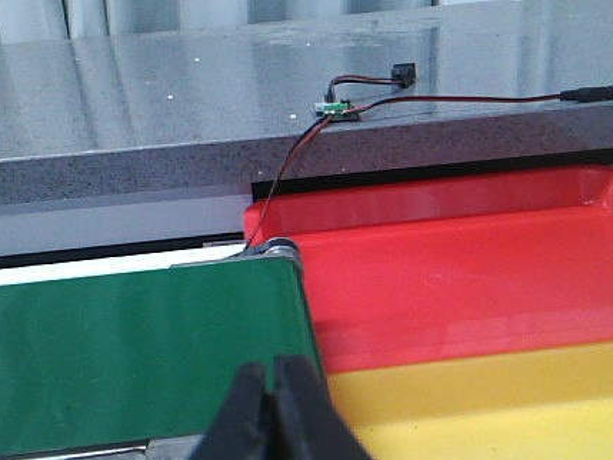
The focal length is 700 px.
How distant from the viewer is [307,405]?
97 mm

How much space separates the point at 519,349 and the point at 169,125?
1.177 ft

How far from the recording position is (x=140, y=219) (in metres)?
0.593

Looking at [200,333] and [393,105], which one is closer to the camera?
[200,333]

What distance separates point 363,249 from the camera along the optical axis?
577 millimetres

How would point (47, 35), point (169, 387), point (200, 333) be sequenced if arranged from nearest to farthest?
point (169, 387)
point (200, 333)
point (47, 35)

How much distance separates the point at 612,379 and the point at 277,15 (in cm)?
101.0

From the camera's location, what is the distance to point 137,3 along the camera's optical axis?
47.05 inches

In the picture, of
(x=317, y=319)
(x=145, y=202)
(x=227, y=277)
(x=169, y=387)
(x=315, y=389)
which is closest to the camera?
(x=315, y=389)

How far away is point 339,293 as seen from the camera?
515mm

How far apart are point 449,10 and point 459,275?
26.72 inches

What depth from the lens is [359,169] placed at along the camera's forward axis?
581 mm

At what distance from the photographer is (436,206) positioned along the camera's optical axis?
60.9cm

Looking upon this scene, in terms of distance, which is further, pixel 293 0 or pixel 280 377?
pixel 293 0

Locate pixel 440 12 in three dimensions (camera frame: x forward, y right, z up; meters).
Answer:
(1.082, 0.203, 0.330)

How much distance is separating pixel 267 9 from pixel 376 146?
30.24 inches

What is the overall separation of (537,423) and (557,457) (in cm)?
2.5

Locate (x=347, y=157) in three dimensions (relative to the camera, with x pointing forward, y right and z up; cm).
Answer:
(57.5, 3.4, 5.9)

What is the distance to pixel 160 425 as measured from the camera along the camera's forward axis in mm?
292

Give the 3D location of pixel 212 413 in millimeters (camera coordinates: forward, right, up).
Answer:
(297, -40, -78)

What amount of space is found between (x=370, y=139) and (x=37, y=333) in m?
0.312

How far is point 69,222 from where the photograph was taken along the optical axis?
585 millimetres

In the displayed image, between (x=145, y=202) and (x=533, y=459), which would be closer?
(x=533, y=459)
